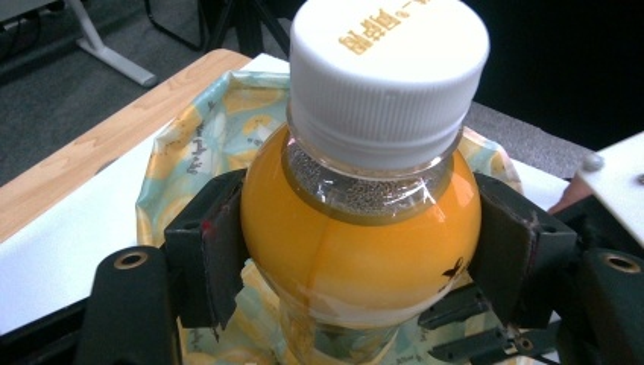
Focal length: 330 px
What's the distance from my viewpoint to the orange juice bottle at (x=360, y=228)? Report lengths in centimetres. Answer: 6.9 cm.
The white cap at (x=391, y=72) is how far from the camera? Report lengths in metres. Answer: 0.049 m.
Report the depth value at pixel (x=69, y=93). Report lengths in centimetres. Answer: 131.6 cm.
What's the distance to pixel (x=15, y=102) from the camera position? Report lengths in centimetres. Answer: 127.4 cm.
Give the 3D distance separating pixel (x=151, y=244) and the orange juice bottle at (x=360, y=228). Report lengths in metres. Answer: 0.121 m.
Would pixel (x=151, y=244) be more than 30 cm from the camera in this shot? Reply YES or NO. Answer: NO.
